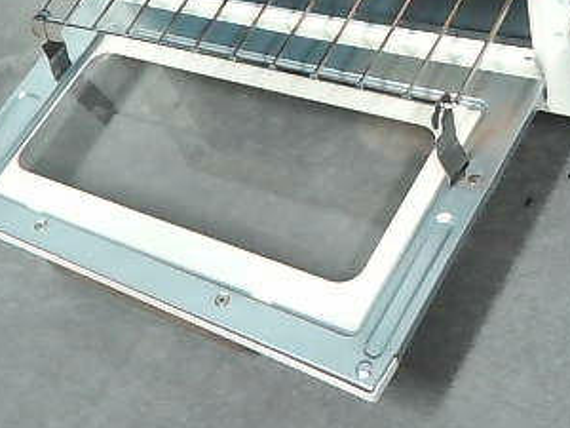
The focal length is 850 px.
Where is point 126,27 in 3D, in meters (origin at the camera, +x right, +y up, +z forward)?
(-0.096, 0.112, 0.523)

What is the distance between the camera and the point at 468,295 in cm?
38.5

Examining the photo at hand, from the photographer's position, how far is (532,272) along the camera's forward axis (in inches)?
15.01

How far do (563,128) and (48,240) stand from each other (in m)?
0.258

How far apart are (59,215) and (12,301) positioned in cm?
6.4

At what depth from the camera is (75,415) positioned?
0.412m

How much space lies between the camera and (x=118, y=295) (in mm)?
447

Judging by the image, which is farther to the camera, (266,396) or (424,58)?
(424,58)

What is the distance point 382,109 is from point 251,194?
81mm

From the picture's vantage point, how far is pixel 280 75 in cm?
45.9

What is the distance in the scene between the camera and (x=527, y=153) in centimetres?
41.8

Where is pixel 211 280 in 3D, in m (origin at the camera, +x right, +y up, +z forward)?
(-0.033, -0.030, 0.385)

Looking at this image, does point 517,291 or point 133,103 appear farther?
point 133,103

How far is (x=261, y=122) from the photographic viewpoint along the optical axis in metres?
0.483

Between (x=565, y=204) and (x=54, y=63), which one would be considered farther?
(x=54, y=63)

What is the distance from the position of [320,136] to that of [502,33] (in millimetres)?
113

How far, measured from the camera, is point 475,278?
15.30 inches

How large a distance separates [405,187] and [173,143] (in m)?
0.144

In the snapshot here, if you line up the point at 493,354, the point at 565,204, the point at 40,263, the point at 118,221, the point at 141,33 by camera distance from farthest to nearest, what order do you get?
the point at 141,33
the point at 40,263
the point at 118,221
the point at 565,204
the point at 493,354

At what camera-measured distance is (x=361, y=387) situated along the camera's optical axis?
0.330 m

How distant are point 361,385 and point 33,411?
0.602ft

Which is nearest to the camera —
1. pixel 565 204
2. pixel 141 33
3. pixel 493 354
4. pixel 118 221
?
pixel 493 354

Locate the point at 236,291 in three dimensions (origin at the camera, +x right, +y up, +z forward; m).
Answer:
(-0.021, -0.035, 0.378)
